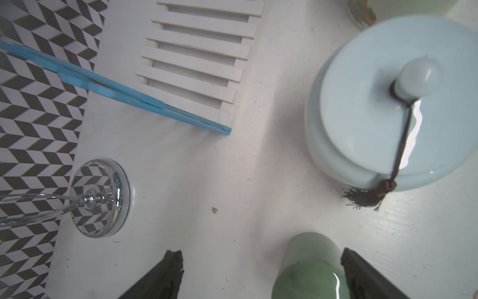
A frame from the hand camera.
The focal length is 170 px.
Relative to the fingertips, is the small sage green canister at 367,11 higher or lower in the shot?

Higher.

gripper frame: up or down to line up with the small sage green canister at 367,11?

Up.

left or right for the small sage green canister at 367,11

Right.

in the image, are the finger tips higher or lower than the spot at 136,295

Higher.

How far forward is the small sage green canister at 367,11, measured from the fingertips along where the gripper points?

19.2 cm.

